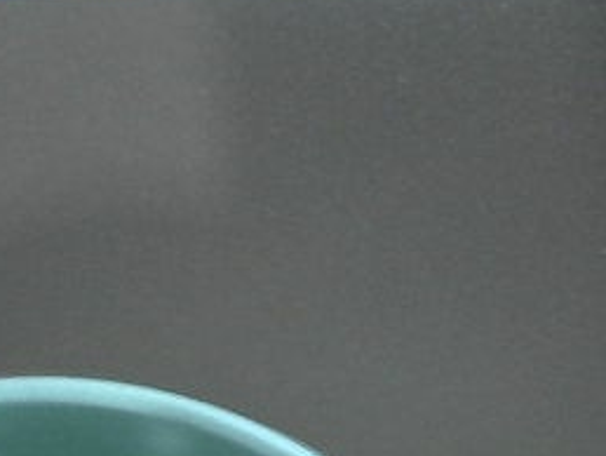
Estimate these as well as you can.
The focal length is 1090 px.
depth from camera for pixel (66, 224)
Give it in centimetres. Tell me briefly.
In camera coordinates, pixel (66, 224) has a depth of 19.9 centimeters.
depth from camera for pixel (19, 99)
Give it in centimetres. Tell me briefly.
In camera coordinates, pixel (19, 99) has a depth of 20.1 centimeters.
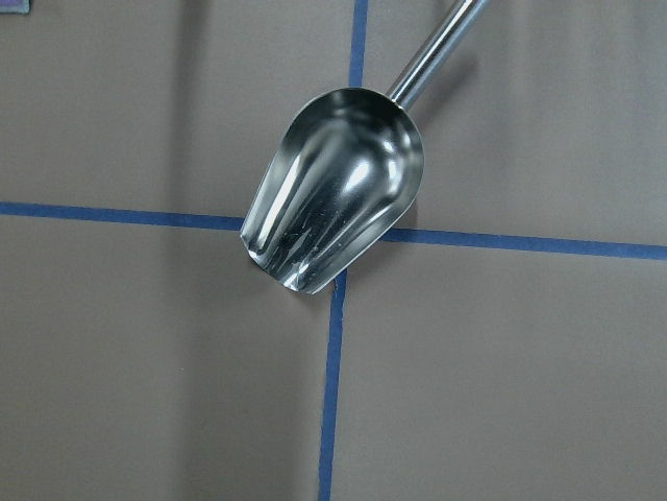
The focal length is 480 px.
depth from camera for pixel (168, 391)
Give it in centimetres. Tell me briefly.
In camera coordinates, pixel (168, 391) has a depth of 36.1 centimeters.
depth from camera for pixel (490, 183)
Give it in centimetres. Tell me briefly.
In camera coordinates, pixel (490, 183) has a depth of 35.2 centimeters.
